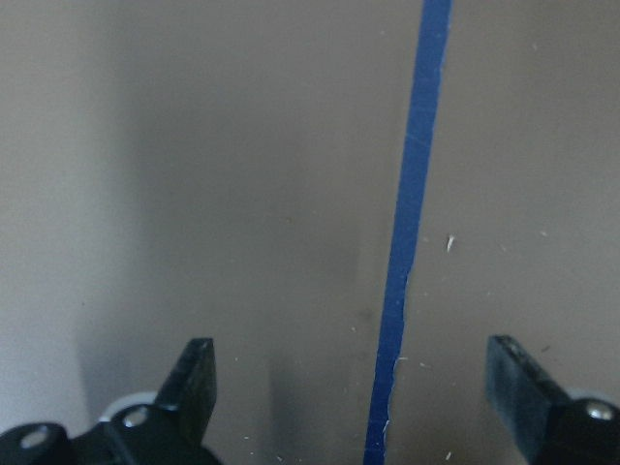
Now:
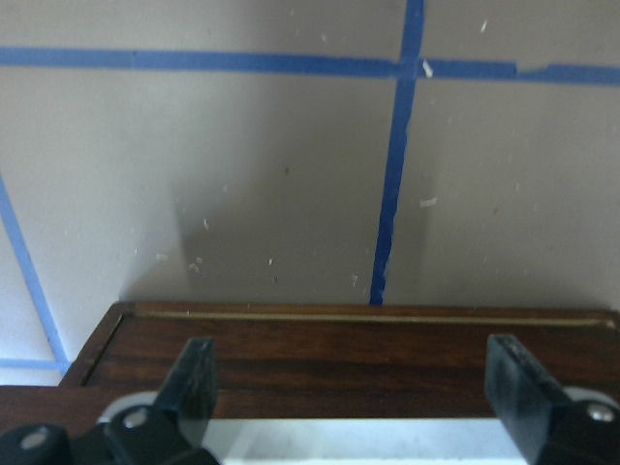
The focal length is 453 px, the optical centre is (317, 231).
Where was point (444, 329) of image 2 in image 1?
out of view
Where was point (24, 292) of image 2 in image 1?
out of view
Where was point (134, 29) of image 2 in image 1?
hidden
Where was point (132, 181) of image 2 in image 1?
out of view
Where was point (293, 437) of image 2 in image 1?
out of view
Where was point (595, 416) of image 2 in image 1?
on the gripper
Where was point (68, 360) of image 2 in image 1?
out of view
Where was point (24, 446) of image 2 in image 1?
on the gripper
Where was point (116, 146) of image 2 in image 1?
out of view
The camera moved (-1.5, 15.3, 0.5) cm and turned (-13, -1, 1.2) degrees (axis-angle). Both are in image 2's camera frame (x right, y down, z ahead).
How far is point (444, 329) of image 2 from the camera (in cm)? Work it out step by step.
Match in image 1: out of view, so can't triangulate
Estimated depth ≈ 29.5 cm
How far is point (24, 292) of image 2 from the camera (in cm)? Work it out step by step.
Match in image 1: out of view, so can't triangulate
Estimated depth ≈ 31.6 cm
